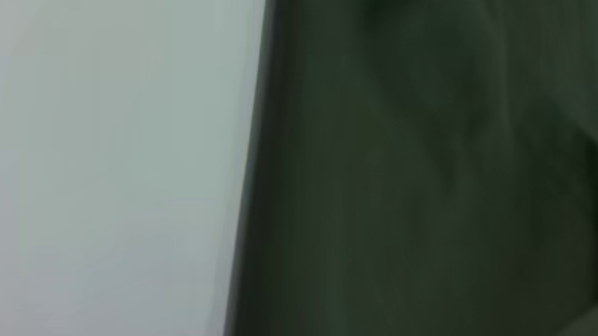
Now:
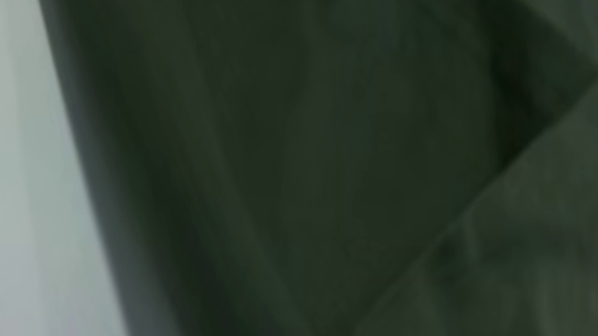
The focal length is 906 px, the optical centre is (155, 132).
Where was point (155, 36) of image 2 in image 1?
[353, 135]
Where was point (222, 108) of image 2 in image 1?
[390, 202]
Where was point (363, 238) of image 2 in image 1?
[475, 335]
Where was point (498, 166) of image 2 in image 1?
[588, 301]
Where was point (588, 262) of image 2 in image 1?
out of view
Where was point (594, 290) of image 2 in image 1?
out of view
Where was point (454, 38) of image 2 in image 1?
[563, 188]
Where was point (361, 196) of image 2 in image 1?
[479, 300]
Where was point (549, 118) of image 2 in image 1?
out of view
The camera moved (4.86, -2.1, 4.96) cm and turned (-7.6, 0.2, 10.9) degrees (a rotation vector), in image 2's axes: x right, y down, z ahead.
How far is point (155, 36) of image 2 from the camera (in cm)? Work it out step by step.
In image 1: (353, 135)
Lens distortion: small
Without the rotation = (353, 135) rotated by (7.6, -0.2, -10.9) degrees = (337, -23)
Disparity in x = 337 - 155 = 182 px
Pixels from centre = 337 - 155 = 182 px
Depth = (focal length * move right - pixels from centre * move ahead) / disparity = (906 * 4.86 - 182 * 4.96) / 182 = (4403.16 - 902.72) / 182 = 3500.44 / 182 = 19.2 cm
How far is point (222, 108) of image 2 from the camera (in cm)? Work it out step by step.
In image 1: (390, 202)
Lens distortion: small
Without the rotation = (390, 202) rotated by (7.6, -0.2, -10.9) degrees = (385, 37)
Disparity in x = 385 - 222 = 163 px
Pixels from centre = 385 - 155 = 230 px
Depth = (focal length * move right - pixels from centre * move ahead) / disparity = (906 * 4.86 - 230 * 4.96) / 163 = (4403.16 - 1140.8) / 163 = 3262.36 / 163 = 20.0 cm
